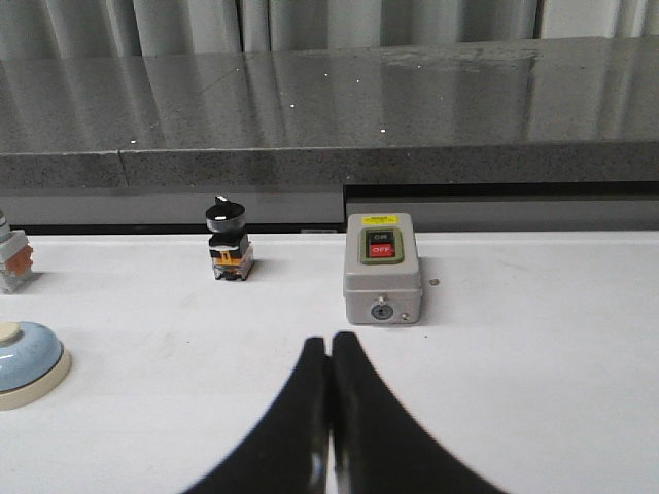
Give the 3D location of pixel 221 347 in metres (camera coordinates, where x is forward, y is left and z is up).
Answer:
(0.385, 0.079, -0.085)

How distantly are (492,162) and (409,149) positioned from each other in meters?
0.077

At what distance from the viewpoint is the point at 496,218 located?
20.24 inches

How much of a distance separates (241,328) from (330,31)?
0.869 meters

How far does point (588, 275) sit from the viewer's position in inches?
17.33

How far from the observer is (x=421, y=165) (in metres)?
0.479

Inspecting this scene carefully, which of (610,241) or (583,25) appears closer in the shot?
(610,241)

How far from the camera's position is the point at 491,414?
0.315 metres

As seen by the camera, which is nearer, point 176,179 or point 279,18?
point 176,179

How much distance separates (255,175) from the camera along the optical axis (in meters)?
0.503

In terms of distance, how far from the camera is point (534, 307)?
0.406 metres

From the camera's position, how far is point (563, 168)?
46.6 cm

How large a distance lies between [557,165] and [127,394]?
15.90 inches

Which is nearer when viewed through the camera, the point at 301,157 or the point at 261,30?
the point at 301,157

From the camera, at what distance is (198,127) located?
57.0 centimetres

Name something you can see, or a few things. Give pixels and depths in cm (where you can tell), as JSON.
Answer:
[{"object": "bell", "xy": [30, 362], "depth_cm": 34.1}, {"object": "white switch", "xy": [12, 260]}]

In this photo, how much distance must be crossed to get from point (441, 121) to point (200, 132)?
25.9 centimetres

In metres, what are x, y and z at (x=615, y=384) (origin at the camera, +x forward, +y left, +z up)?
(0.330, -0.186, -0.096)
